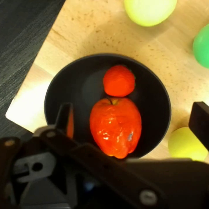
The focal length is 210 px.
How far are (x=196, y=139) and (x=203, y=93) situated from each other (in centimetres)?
7.0

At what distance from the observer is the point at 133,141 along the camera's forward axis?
11.79 inches

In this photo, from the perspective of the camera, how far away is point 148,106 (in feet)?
1.052

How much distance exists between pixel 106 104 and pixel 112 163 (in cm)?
22.2

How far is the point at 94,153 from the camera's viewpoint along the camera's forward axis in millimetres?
90

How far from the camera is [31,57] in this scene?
122.7 centimetres

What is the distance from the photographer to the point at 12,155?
0.094 metres

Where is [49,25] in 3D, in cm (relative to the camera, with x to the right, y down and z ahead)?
(-29.3, -42.6, 113.9)

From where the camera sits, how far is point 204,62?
26.4cm

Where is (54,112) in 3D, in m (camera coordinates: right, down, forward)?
(-0.073, 0.012, 0.308)

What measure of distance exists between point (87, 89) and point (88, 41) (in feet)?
0.244

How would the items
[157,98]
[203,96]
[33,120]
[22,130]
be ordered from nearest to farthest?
[157,98] → [203,96] → [33,120] → [22,130]

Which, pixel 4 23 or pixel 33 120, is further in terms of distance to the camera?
pixel 4 23

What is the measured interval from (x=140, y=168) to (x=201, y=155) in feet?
0.856

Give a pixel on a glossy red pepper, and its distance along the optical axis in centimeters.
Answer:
(115, 127), 29.0 centimeters

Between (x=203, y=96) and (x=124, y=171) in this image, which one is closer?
(x=124, y=171)

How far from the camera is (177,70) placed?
0.317m

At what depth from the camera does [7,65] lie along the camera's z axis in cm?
125.9
